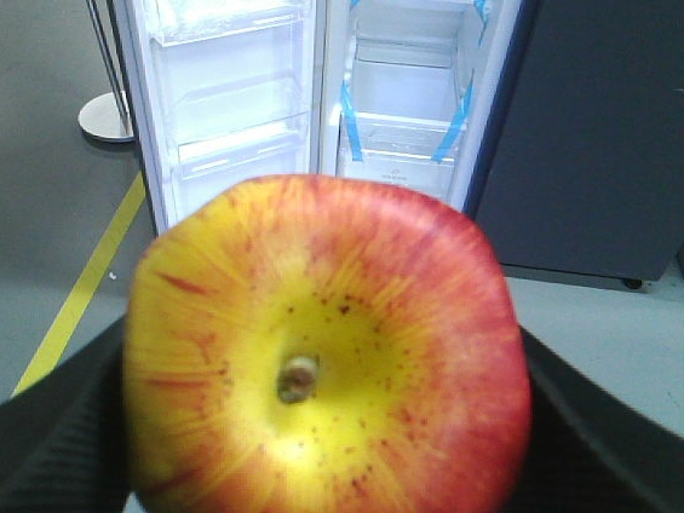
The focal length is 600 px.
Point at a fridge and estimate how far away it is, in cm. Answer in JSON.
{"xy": [338, 53], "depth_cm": 132.0}
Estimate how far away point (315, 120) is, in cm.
125.9
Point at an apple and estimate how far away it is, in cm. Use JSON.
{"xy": [325, 352], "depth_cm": 9.3}
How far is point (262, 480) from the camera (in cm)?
8.3
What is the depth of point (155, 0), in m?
0.900
